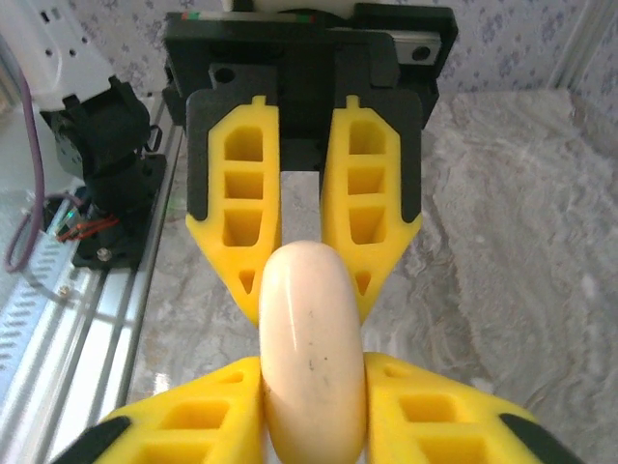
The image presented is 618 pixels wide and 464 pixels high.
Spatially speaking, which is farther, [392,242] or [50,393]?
[50,393]

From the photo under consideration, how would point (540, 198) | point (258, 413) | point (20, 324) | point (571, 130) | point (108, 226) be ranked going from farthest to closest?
point (571, 130) → point (540, 198) → point (108, 226) → point (20, 324) → point (258, 413)

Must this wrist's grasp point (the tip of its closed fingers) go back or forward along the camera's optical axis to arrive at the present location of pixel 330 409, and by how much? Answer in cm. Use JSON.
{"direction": "back", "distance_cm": 1.9}

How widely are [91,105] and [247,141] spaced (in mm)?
323

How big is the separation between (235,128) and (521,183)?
50.8cm

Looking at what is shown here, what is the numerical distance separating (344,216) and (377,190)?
1.6 centimetres

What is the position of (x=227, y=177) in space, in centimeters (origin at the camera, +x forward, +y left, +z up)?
(10.6, 2.3, 1.5)

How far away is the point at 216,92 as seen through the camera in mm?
108

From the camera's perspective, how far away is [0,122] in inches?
23.49

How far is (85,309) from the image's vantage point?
1.193 feet

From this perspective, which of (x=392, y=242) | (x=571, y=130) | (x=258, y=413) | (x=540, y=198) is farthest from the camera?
(x=571, y=130)

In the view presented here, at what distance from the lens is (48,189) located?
49.2cm

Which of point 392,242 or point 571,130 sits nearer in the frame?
point 392,242

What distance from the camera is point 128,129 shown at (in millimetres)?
376

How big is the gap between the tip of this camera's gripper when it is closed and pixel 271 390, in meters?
0.02

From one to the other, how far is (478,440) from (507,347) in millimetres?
328

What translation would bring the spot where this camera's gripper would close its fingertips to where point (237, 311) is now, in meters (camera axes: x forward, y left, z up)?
(0.270, 0.072, -0.041)

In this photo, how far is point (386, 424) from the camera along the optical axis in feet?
0.20

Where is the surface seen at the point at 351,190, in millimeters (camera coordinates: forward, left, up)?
(113, -12, 12)

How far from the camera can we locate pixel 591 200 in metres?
0.48

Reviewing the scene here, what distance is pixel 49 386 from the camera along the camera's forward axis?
31.1cm

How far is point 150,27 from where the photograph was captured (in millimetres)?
606

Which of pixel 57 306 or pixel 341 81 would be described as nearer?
pixel 341 81

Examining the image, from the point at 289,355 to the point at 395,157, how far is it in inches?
2.51

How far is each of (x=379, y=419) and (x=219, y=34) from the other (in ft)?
0.36

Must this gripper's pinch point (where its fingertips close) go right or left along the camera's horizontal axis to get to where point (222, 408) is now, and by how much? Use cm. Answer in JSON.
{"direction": "left", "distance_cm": 1.7}

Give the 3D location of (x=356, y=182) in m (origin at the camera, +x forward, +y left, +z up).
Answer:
(0.112, -0.014, 0.015)
